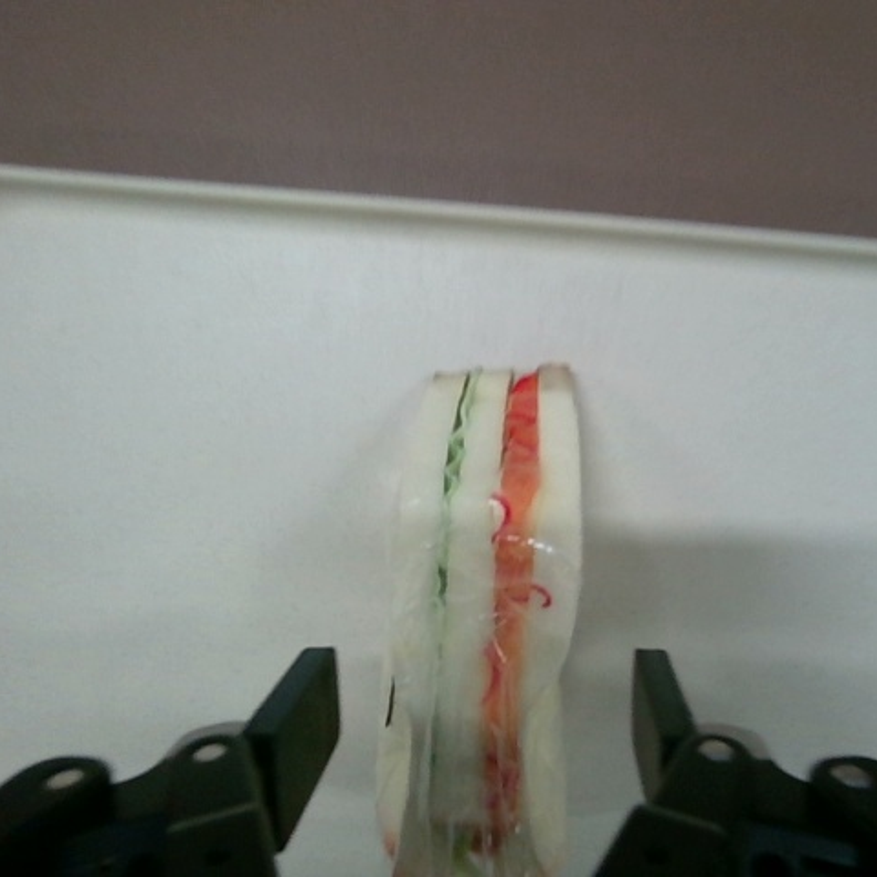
(1) tool tip to the tray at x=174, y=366, distance please
A. 15.0 cm
B. 8.3 cm
Solution: A
(2) Move the jaws to point at the sandwich: how far each way?
Solution: Right by 0.0 cm / up by 1.3 cm.
(3) How far must you still advance to be level with the sandwich?
Solution: 1.0 cm.
